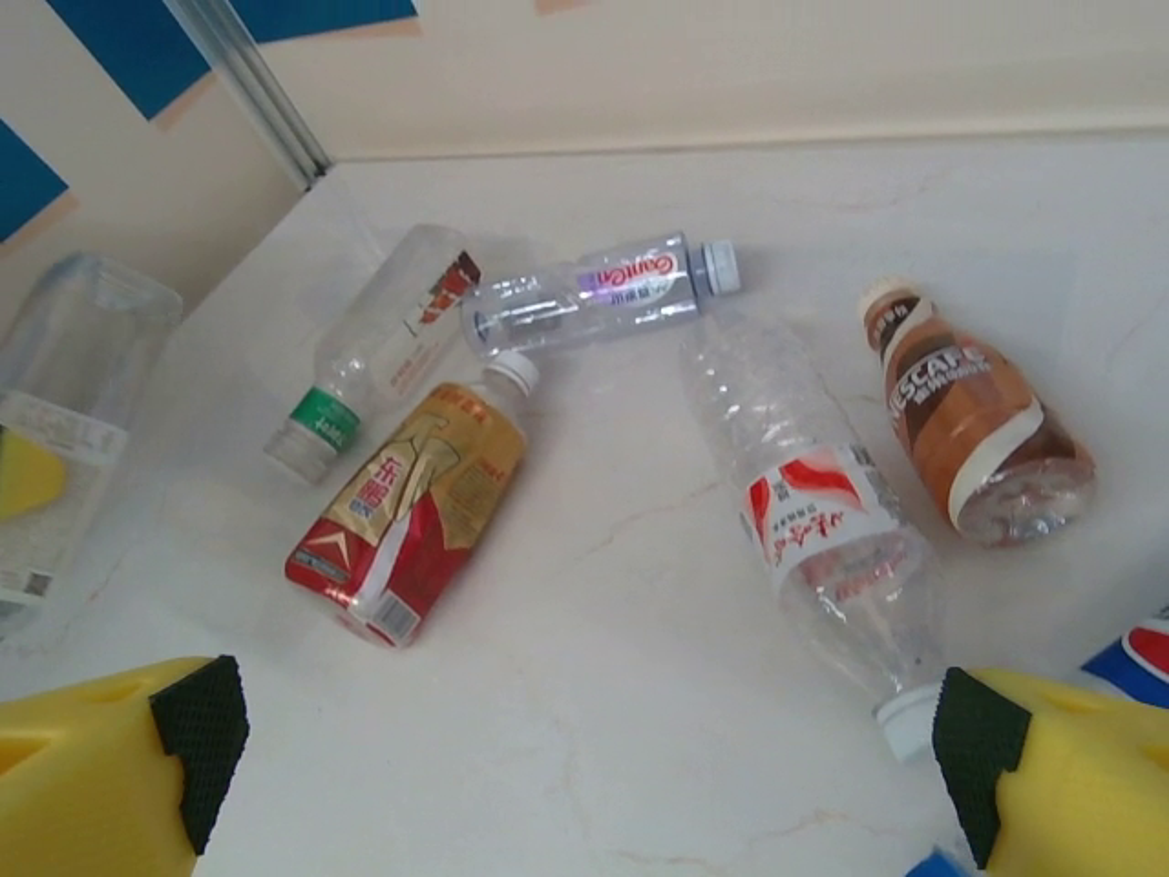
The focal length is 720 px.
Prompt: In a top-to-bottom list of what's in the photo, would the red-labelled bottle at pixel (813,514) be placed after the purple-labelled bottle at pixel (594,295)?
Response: yes

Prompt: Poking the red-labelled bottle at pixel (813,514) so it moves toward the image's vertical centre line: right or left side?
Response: right

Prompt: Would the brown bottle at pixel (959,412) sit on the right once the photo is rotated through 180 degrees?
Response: no

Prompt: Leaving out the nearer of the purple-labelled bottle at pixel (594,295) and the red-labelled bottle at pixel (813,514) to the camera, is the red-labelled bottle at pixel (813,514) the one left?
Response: no

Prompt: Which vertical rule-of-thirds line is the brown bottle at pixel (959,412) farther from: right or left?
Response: left

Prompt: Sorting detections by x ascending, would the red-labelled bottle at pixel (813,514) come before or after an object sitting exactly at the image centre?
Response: after

